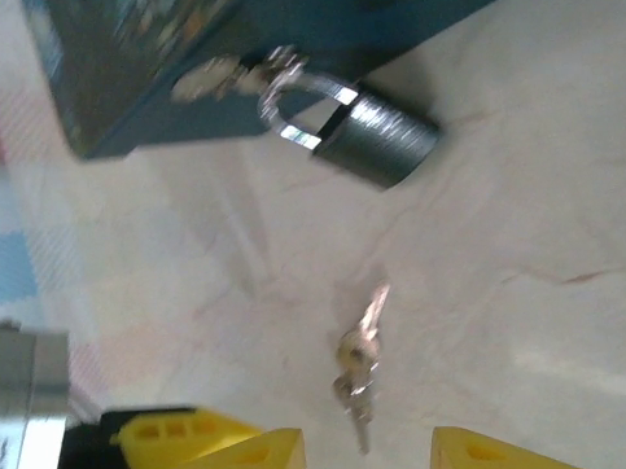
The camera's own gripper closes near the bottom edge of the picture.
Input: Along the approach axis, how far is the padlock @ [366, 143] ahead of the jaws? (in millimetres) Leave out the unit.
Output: 82
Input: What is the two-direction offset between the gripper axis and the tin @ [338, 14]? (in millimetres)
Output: left 6, then up 72
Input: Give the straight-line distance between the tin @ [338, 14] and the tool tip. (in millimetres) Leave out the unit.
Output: 93
